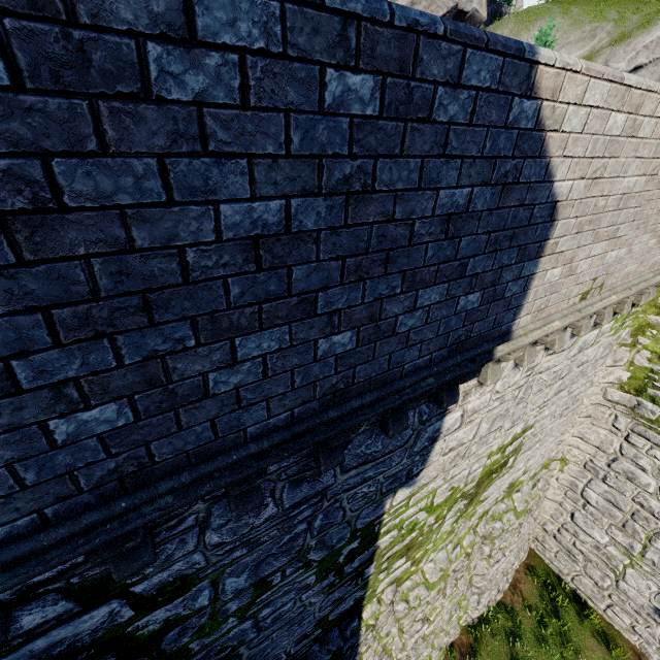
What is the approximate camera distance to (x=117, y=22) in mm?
1112

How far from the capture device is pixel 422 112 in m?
1.91

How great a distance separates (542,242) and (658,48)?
4977cm

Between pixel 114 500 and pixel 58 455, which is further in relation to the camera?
pixel 114 500

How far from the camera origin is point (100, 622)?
3152mm

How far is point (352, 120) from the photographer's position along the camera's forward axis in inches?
67.1

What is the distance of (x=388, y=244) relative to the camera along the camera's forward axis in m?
2.24

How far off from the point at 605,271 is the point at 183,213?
5.65 metres

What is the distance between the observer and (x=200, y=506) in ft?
10.4

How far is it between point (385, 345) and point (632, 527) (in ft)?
45.9

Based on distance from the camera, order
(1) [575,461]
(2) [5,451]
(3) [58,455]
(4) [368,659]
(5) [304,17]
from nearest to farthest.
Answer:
(5) [304,17] < (2) [5,451] < (3) [58,455] < (4) [368,659] < (1) [575,461]

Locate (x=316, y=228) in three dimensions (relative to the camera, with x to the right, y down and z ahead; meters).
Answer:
(-0.08, -0.58, 1.88)

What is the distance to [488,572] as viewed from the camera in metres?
11.3

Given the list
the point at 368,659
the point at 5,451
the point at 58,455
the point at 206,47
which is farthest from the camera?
the point at 368,659

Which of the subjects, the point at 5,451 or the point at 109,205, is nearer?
the point at 109,205

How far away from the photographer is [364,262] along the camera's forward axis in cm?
219

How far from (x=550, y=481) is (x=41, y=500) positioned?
15.5m

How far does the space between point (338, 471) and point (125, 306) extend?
351 centimetres

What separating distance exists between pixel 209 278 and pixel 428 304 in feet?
5.99

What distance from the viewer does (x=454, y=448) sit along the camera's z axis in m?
6.14

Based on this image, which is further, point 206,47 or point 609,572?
point 609,572

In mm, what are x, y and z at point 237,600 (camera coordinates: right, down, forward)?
(-1227, 3598, 4387)

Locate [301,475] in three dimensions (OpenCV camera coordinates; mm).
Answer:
(-331, 1701, 3848)
